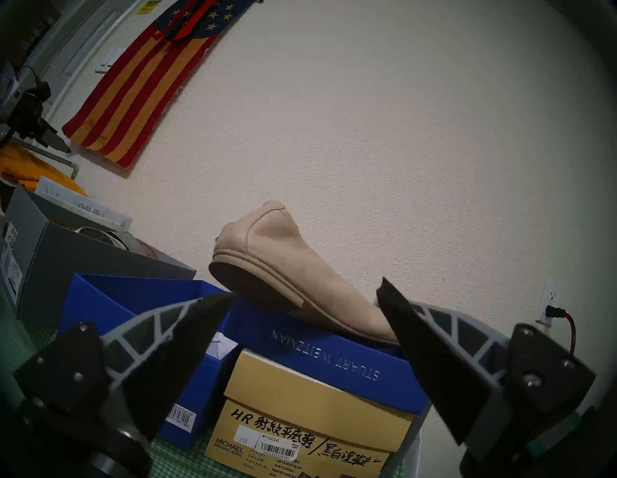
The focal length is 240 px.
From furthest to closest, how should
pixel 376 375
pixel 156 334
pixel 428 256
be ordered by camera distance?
pixel 428 256 → pixel 376 375 → pixel 156 334

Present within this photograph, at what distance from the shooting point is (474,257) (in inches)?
19.69

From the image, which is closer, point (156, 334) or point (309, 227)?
point (156, 334)

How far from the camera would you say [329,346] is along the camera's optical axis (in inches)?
6.17

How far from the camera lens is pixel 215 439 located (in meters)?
0.144

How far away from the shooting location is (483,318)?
47.6 centimetres

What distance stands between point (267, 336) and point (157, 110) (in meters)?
0.706

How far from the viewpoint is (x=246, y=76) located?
1.969ft

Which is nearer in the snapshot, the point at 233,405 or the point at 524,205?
the point at 233,405

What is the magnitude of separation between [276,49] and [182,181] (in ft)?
1.502

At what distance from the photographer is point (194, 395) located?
0.469 ft

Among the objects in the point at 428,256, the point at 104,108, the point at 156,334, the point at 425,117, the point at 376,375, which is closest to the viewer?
the point at 156,334

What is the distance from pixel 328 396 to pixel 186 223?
20.05 inches

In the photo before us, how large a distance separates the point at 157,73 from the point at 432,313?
886mm

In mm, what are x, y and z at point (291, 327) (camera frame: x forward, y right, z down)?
(162, -10, 65)

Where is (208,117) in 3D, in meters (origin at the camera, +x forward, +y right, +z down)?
(0.584, -0.254, -0.306)

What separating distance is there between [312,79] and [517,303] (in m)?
0.763

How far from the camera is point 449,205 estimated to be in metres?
0.522

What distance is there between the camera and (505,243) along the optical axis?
50.1cm

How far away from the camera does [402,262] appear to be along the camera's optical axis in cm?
50.6

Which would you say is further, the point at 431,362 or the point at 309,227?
the point at 309,227

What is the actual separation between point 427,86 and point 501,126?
0.234 m

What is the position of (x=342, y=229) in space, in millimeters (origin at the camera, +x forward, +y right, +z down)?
(523, 84, -10)
